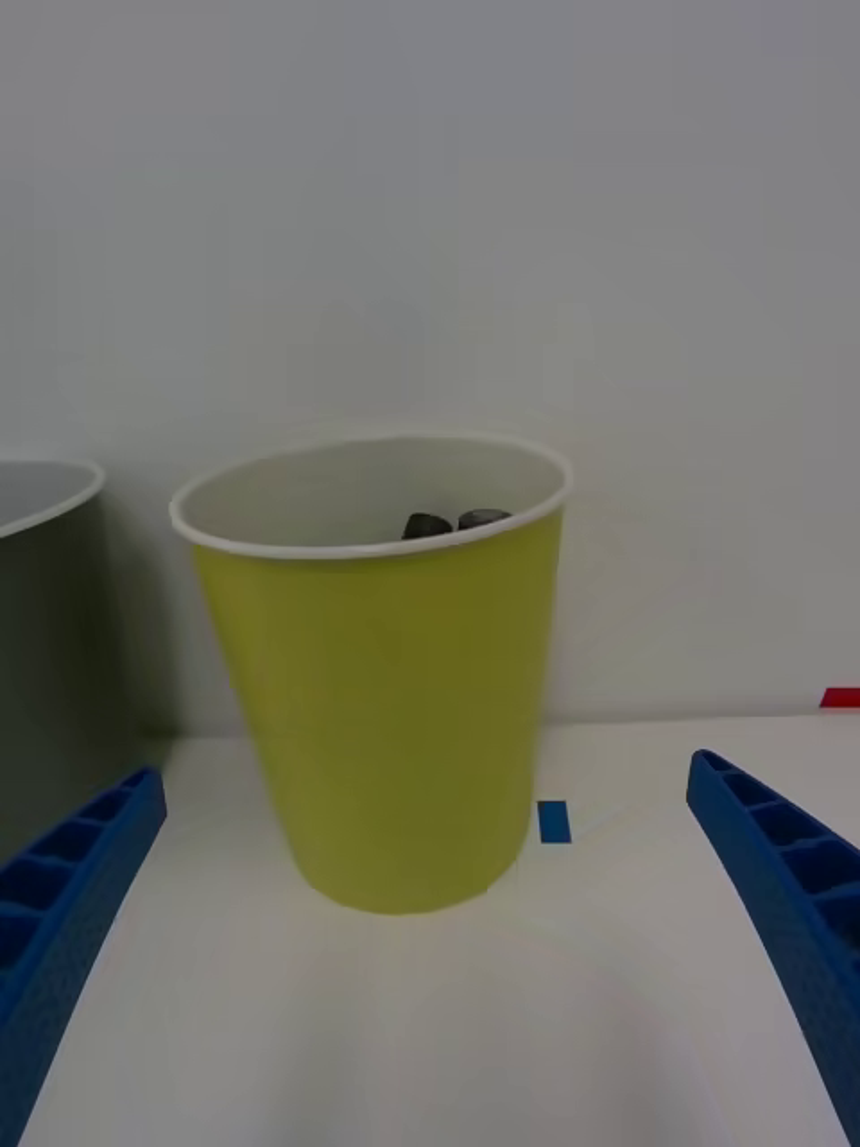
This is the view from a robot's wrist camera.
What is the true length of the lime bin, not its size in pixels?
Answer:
~28.2 centimeters
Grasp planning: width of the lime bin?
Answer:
~16.2 centimeters
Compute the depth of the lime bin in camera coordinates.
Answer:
~32.1 centimeters
